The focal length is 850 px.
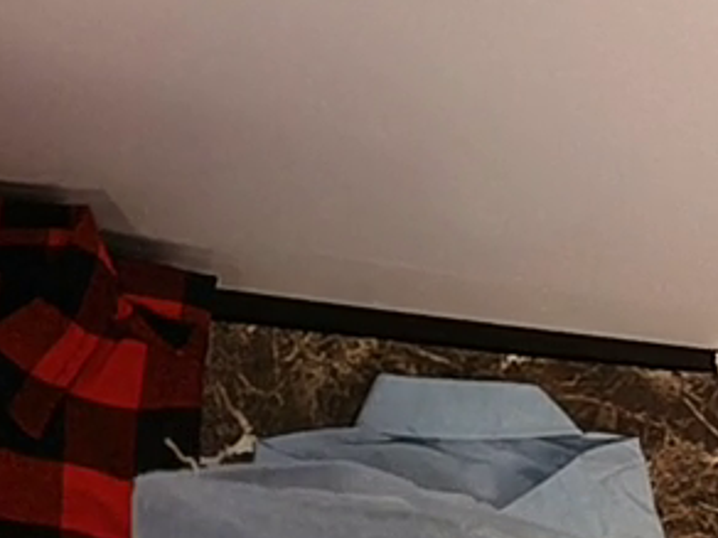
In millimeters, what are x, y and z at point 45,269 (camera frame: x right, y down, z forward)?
(-164, 0, 422)

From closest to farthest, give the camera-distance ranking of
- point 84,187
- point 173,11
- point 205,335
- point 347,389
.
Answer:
point 173,11, point 205,335, point 84,187, point 347,389

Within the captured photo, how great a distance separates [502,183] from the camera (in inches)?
19.60

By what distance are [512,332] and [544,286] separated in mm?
48

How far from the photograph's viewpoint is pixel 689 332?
65.2 centimetres

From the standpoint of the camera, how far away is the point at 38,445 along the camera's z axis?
377mm

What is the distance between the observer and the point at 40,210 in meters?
0.44

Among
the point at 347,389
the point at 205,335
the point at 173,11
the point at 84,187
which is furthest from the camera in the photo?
the point at 347,389

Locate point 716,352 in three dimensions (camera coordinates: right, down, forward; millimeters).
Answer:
(305, 71, 675)

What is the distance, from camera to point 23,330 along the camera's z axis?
394mm

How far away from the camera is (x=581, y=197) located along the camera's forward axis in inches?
20.05

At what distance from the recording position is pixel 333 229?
525 mm

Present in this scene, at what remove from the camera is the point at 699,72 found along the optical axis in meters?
0.43

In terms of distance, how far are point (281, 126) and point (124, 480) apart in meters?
0.20

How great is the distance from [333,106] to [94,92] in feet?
0.42

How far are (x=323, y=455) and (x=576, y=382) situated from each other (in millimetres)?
221

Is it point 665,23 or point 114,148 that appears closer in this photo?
point 665,23

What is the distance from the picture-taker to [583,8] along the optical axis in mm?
394

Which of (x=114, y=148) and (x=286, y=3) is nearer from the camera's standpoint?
(x=286, y=3)

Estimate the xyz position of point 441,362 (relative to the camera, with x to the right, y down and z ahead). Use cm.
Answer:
(5.6, 6.4, 57.1)

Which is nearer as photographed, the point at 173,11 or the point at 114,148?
the point at 173,11

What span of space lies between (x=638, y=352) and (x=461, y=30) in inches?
13.47
